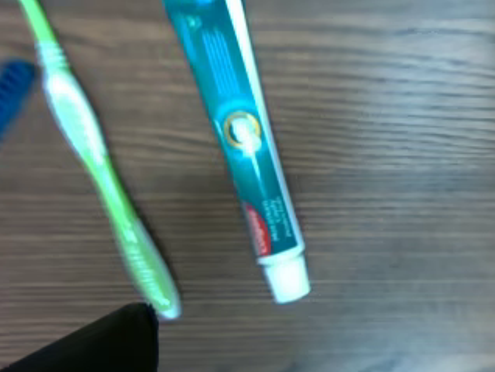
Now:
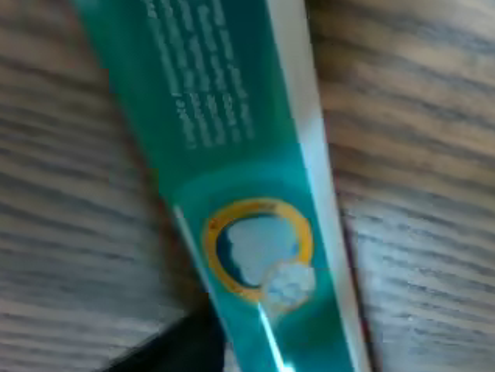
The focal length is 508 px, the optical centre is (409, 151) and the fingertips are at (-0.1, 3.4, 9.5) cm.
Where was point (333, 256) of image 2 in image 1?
[267, 134]
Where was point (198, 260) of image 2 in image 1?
[221, 134]
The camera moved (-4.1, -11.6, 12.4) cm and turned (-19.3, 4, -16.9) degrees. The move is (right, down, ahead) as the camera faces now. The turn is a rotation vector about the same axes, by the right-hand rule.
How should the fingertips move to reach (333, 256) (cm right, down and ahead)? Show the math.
Match in image 1: (267, 134)
Lens distortion: small
Without the rotation = (267, 134) rotated by (19.3, -4, 16.9) degrees = (253, -99)
Shift in y = -99 - 256 = -355 px
Pixels from centre = -99 - 151 = -250 px
Depth = (focal length * move down - pixels from centre * move ahead) / shift = (508 * (-11.6) - (-250) * 12.4) / (-355) = (-5892.8 - (-3100)) / (-355) = -2792.8 / (-355) = 7.9 cm
Right of the camera = (x - centre x) * depth / focal length = (333 - 409) * 7.9 / 508 = -1.2 cm
Down from the camera = (y - centre y) * depth / focal length = (256 - 151) * 7.9 / 508 = 1.6 cm
From the fingertips = (right, down, depth) - fingertips = (-1.2, 1.6, 7.9) - (-0.1, 3.4, 9.5) = (-1.1, -1.8, -1.6) cm
Between the fingers? no
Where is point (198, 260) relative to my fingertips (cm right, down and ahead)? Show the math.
Match in image 1: (221, 134)
Lens distortion: small
Without the rotation = (221, 134) rotated by (19.3, -4, 16.9) degrees = (202, -116)
Shift in y = -116 - 260 = -376 px
Pixels from centre = -116 - 151 = -267 px
Depth = (focal length * move down - pixels from centre * move ahead) / shift = (508 * (-11.6) - (-267) * 12.4) / (-376) = (-5892.8 - (-3310.8)) / (-376) = -2582 / (-376) = 6.9 cm
Right of the camera = (x - centre x) * depth / focal length = (198 - 409) * 6.9 / 508 = -2.9 cm
Down from the camera = (y - centre y) * depth / focal length = (260 - 151) * 6.9 / 508 = 1.5 cm
From the fingertips = (right, down, depth) - fingertips = (-2.9, 1.5, 6.9) - (-0.1, 3.4, 9.5) = (-2.8, -1.9, -2.6) cm
Between the fingers? no
